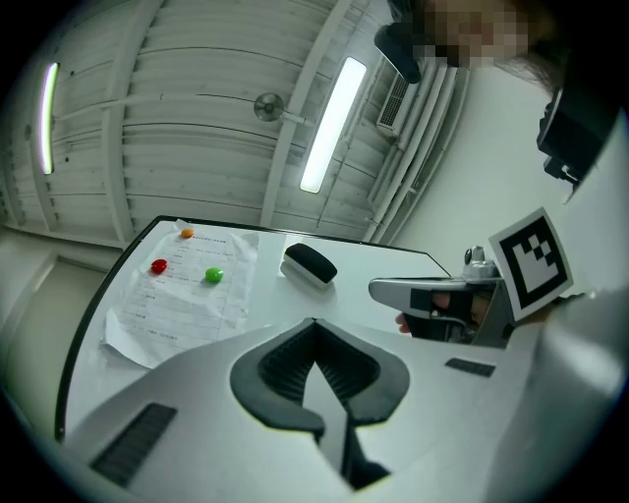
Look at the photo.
Tell me the distance between the camera and the surface at (223, 229). No need to be exact. 33 cm
Is the surface at (393, 273) further back in the scene than the surface at (414, 260)? No
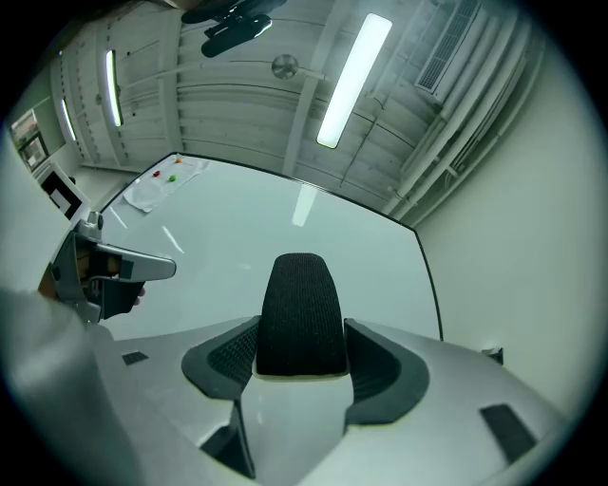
Tell me the distance between the camera and the eraser at (301, 314). No need to be exact. 10 cm
Is the surface at (331, 196) further back in the scene than the surface at (225, 215)? Yes
